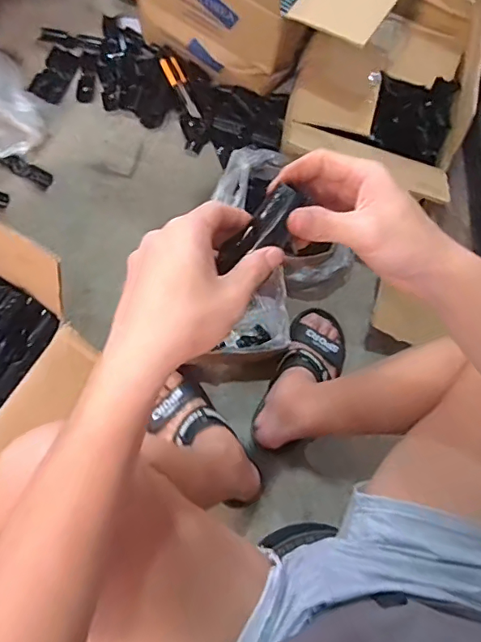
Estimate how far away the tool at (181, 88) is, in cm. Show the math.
Edges: (164, 56), (199, 119)
Actual span parallel to the image plane ≈ 14.3 cm
Span in the image = √((199 − 164)² + (119 − 56)²) = 72 px
Focal length ≈ 500 px
Depth = focal length × actual span ÷ span in the image = 500 × 14.3 ÷ 72 = 99.3 cm
